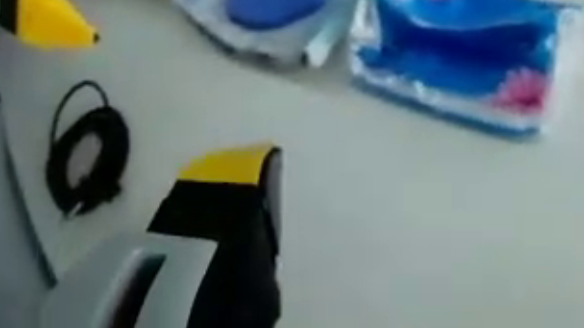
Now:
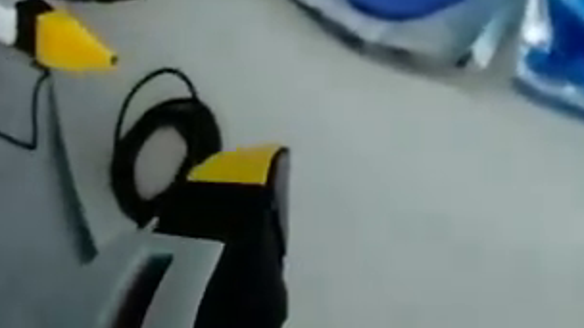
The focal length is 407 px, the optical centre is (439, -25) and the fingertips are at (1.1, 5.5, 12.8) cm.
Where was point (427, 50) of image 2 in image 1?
[281, 54]
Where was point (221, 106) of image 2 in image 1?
[129, 113]
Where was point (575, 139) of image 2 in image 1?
[399, 124]
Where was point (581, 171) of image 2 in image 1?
[409, 156]
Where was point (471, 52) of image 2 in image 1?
[307, 52]
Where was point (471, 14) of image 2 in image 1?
[322, 21]
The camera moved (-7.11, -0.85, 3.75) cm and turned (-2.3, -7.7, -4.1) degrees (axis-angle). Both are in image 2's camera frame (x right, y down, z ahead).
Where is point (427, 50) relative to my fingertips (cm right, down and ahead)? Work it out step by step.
Same point in image 1: (281, 54)
Lens distortion: too large to triangulate
Depth ≈ 24.4 cm
Right of the camera = (x - centre x) * depth / focal length = (427 - 439) * 24.4 / 407 = -0.7 cm
Down from the camera = (y - centre y) * depth / focal length = (50 - (-25)) * 24.4 / 407 = 4.5 cm
Offset = (right, down, depth) - fingertips = (-0.7, 4.5, 24.4) - (1.1, 5.5, 12.8) = (-1.8, -1.0, 11.6) cm
Between the fingers? no
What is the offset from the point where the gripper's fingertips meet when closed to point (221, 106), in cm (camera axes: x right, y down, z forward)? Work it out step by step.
Same point in image 1: (129, 113)
Lens distortion: too large to triangulate
Depth ≈ 25.0 cm
Right of the camera ≈ -15.6 cm
Down from the camera ≈ 9.4 cm
Offset = (right, down, depth) - fingertips = (-15.6, 9.4, 25.0) - (1.1, 5.5, 12.8) = (-16.7, 3.9, 12.2) cm
Between the fingers? no
